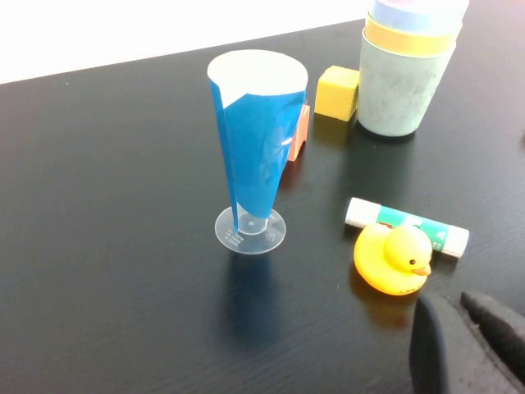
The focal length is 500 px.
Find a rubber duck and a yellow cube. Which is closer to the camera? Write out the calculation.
Rubber duck: at (392, 258), depth ~ 31.9 cm
Yellow cube: at (336, 98), depth ~ 48.5 cm
Comparison: 31.9 < 48.5
Closer: rubber duck
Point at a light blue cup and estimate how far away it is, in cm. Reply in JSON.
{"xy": [257, 85], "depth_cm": 27.2}
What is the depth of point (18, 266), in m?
0.334
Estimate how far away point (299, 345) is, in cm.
29.7
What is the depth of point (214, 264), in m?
0.344
